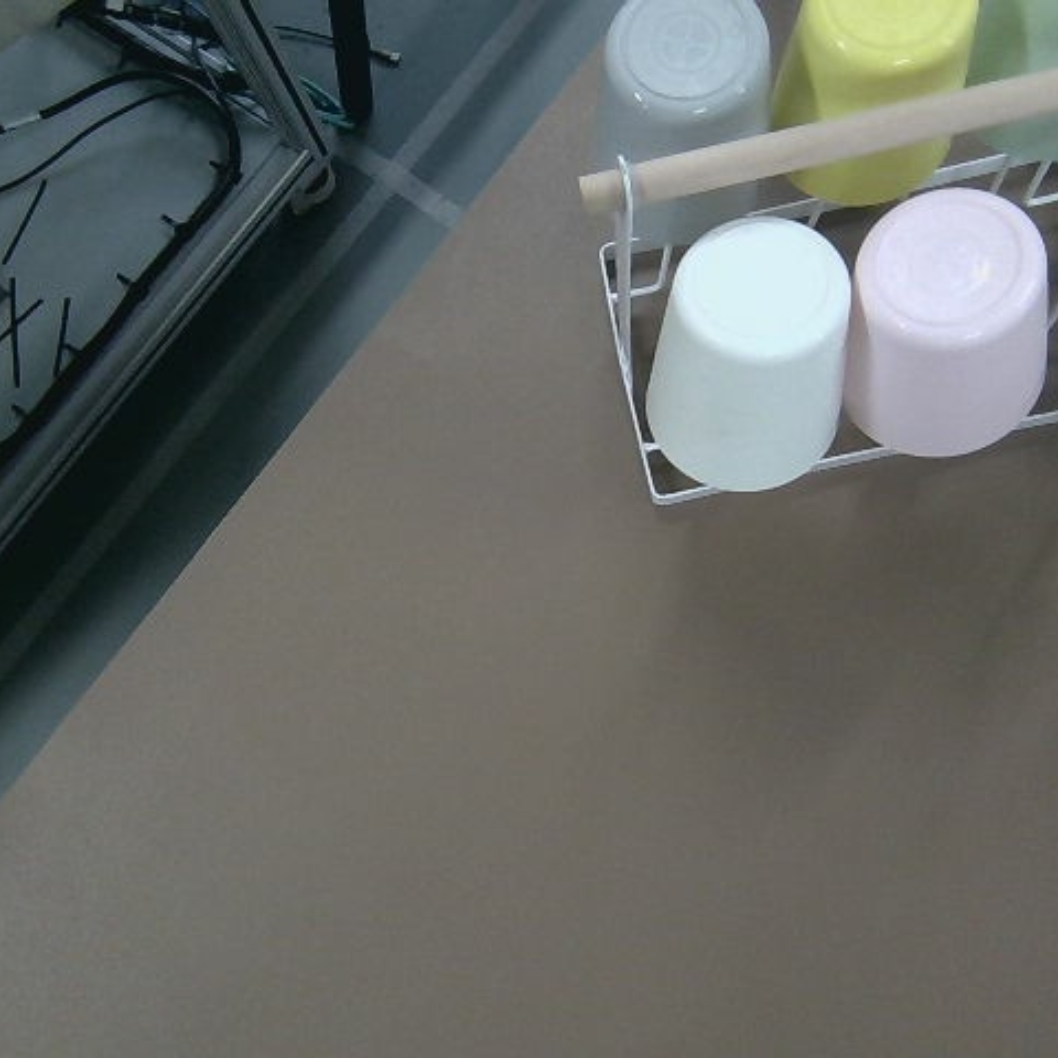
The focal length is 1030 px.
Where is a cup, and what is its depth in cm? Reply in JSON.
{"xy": [746, 375], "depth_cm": 33.4}
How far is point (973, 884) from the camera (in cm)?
43.1
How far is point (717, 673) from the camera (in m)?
0.46
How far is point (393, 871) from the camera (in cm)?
46.4
